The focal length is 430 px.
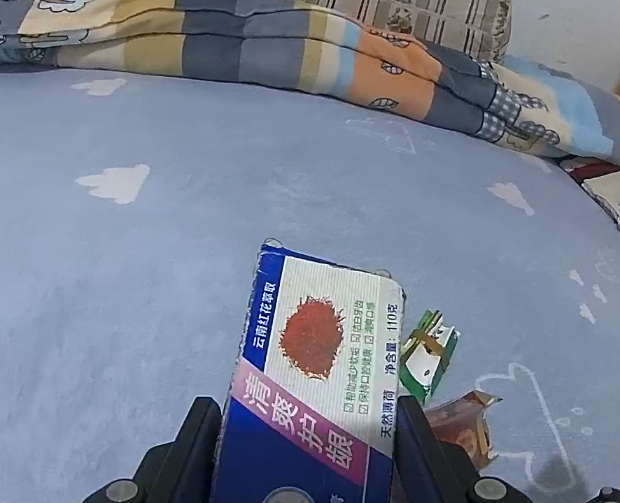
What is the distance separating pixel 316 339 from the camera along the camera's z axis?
0.120 meters

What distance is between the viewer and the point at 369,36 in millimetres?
734

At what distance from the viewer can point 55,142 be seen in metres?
0.462

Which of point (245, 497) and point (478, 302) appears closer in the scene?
point (245, 497)

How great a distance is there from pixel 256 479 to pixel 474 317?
343mm

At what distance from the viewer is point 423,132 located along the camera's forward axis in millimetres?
771

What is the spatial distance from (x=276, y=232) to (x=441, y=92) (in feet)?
1.791

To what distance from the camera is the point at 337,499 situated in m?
0.095

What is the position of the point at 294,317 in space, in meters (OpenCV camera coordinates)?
(-0.004, 0.019, 0.123)

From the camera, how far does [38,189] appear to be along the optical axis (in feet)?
1.263

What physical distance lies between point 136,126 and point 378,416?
0.537m

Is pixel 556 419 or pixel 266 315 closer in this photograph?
pixel 266 315

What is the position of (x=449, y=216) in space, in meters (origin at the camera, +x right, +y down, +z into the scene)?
(0.180, -0.048, 0.538)

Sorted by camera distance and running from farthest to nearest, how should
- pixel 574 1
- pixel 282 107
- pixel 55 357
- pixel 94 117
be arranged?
pixel 574 1 → pixel 282 107 → pixel 94 117 → pixel 55 357

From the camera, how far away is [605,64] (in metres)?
1.098

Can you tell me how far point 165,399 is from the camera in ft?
0.827

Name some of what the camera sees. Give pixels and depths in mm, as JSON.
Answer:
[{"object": "torn blue toothpaste box", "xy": [318, 424], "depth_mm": 106}, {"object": "red wrapper", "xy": [465, 424], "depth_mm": 245}, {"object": "folded quilt", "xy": [238, 33], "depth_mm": 698}, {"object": "green-and-white carton", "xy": [427, 351], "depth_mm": 315}, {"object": "bed", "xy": [42, 263], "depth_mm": 311}]

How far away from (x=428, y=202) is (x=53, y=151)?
1.570 ft
